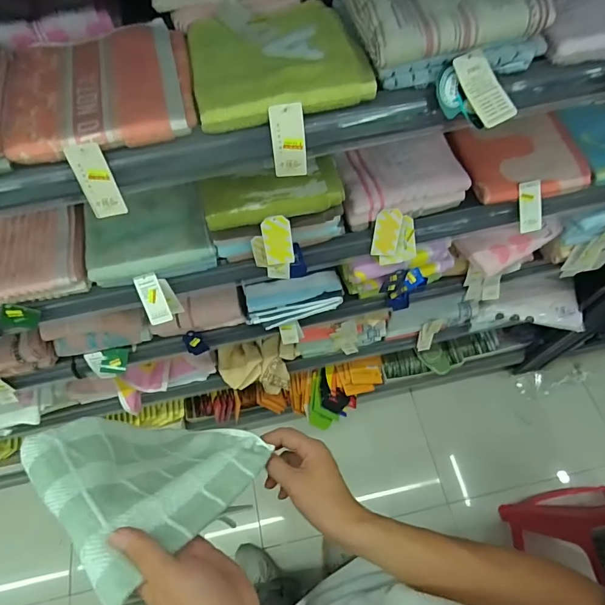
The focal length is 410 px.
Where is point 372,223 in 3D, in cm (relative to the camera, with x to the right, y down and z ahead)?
(11.1, -12.5, 65.3)

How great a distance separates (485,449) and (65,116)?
1931 millimetres

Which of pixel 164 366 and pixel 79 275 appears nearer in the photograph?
pixel 79 275

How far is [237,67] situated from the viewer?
1.427 ft

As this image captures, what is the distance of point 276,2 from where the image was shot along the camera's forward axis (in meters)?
0.484

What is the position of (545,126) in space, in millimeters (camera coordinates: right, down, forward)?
(414, -301, 703)

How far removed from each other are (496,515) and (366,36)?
148.8 cm

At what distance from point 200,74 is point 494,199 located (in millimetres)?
482

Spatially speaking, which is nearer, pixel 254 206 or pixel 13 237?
pixel 254 206

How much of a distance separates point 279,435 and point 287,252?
0.855 feet

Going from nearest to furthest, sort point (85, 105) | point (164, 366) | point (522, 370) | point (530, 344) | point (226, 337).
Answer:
point (85, 105), point (226, 337), point (164, 366), point (530, 344), point (522, 370)

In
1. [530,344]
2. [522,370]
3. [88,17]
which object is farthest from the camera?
[522,370]

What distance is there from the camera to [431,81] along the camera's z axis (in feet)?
1.439

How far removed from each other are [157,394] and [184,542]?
0.834 metres

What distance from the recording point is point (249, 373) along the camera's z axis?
1.098m

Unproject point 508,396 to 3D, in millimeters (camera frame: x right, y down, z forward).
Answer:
(831, 379, 1667)

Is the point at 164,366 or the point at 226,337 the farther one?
the point at 164,366

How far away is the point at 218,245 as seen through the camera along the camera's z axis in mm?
619

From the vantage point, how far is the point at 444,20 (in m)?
0.412

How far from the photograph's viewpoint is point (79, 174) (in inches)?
16.70

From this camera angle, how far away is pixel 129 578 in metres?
0.302

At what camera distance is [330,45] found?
0.446 metres

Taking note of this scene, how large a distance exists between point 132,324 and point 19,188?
399 mm
